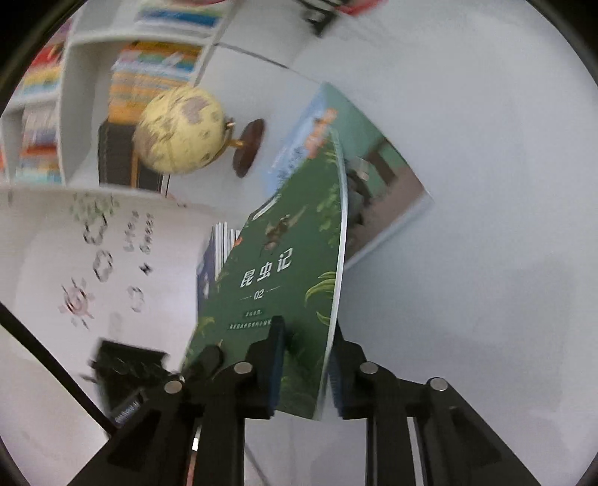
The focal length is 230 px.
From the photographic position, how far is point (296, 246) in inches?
5.93

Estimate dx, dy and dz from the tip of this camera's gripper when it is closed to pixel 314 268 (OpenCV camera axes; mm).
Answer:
(6, -34, -1)

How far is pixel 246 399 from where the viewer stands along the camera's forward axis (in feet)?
0.22

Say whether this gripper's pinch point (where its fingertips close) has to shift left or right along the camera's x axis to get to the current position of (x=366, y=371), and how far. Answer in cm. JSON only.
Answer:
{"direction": "right", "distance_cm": 2.2}

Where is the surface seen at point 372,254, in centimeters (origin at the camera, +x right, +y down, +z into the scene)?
(5.1, -0.7, 16.0)

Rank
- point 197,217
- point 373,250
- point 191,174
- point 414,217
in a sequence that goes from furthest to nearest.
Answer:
point 197,217, point 191,174, point 373,250, point 414,217

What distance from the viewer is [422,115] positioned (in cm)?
12.4

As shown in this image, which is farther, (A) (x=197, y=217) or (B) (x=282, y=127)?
(A) (x=197, y=217)

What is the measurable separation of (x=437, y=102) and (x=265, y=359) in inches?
7.47

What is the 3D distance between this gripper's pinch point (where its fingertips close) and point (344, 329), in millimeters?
59

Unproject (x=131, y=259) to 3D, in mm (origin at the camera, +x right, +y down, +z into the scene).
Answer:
(-1335, -42, 1444)

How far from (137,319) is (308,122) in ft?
5.45

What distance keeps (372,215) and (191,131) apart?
0.34 m

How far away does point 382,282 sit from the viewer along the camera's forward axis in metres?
0.15

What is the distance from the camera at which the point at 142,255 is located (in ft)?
4.98

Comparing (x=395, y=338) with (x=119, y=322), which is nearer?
(x=395, y=338)

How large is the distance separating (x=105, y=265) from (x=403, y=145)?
1.95 metres

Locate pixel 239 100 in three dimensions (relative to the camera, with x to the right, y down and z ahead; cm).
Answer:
(-14.7, -38.6, 42.6)

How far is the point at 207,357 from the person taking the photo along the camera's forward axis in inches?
5.88

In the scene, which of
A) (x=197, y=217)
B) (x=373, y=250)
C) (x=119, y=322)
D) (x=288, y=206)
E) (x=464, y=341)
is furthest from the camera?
(x=197, y=217)

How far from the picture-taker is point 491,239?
8.9cm

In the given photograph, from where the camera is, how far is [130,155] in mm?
457

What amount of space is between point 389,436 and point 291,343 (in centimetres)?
7.9

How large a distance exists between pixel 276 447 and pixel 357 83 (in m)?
0.46

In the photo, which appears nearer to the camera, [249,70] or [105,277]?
[249,70]

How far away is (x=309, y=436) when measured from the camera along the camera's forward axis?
0.19 m

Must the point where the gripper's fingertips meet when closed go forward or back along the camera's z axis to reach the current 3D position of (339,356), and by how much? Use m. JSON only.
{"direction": "back", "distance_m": 0.042}
